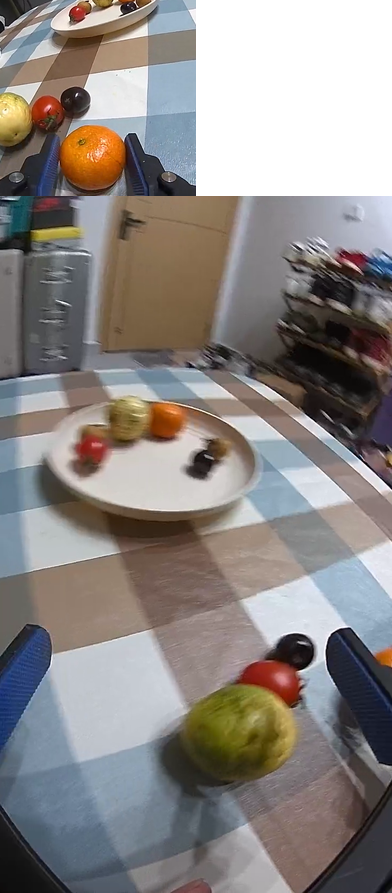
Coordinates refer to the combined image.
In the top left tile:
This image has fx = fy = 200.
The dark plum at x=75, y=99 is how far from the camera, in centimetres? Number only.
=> 18.2
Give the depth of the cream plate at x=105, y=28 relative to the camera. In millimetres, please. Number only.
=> 277
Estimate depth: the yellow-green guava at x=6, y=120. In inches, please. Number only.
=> 6.4
